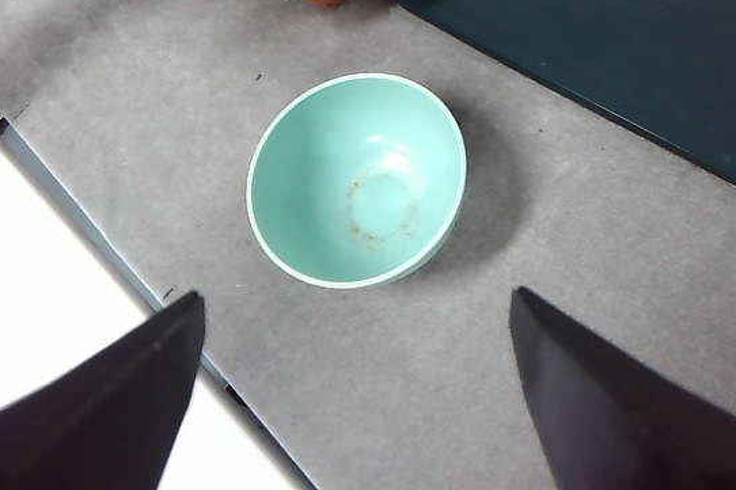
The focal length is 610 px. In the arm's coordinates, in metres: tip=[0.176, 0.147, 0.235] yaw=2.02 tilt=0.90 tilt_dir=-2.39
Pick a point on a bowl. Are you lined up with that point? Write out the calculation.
Bowl: at (359, 179)
Where the gripper would land if lowered vertically: (504, 413)
Error right in the picture ≈ -0.073 m
Error up in the picture ≈ 0.133 m
Picture right, in the arm's axes = (cos(yaw), sin(yaw)) = (cos(2.02), sin(2.02)) = (-0.434, 0.901)
Picture up, in the arm's axes = (-sin(yaw), cos(yaw)) = (-0.901, -0.434)
Move = error right · picture right + error up · picture up = -0.073 · (-0.434, 0.901) + 0.133 · (-0.901, -0.434) = (-0.088, -0.123) m
Goal = tip + move = (0.176, 0.147) + (-0.088, -0.123) = (0.088, 0.024) m
Distance to move = √((-0.088)² + (-0.123)²) = 0.151 m
Lined up (within 0.02 m)? 0.151 ≥ 0.02, so no
